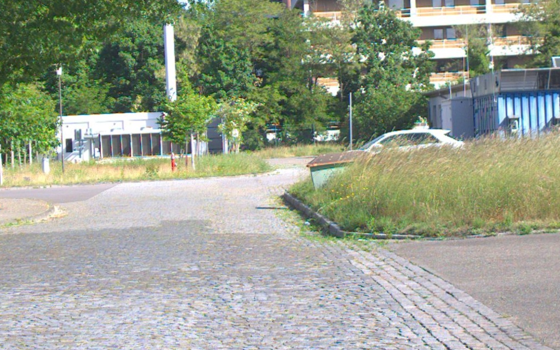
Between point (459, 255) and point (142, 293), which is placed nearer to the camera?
point (142, 293)

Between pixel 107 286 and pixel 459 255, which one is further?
pixel 459 255

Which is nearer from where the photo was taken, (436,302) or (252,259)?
(436,302)

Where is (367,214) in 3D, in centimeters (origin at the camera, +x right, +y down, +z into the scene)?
(145, 66, 3105)

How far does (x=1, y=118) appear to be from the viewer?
51.1 meters

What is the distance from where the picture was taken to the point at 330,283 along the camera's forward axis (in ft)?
64.8

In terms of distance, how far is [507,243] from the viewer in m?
25.3

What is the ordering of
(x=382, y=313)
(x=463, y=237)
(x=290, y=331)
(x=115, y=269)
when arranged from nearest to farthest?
(x=290, y=331) → (x=382, y=313) → (x=115, y=269) → (x=463, y=237)

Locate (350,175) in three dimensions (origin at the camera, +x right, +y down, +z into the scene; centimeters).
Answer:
(161, 0, 4322)

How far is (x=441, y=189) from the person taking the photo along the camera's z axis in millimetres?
29336

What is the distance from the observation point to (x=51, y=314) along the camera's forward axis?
1660 cm

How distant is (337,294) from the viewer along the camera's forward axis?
60.2ft

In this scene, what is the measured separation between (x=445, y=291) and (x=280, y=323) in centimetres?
353

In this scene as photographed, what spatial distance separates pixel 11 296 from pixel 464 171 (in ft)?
40.5

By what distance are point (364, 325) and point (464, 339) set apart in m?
1.27

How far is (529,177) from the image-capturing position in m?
28.1

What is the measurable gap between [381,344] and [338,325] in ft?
4.13

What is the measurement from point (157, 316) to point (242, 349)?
2.58 meters

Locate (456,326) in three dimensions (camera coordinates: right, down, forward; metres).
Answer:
(1.41, 1.21, 15.10)

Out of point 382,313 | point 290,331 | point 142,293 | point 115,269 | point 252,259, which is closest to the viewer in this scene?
point 290,331

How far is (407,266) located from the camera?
22.7 metres

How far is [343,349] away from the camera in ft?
44.7

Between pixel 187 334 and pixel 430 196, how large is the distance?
14710mm
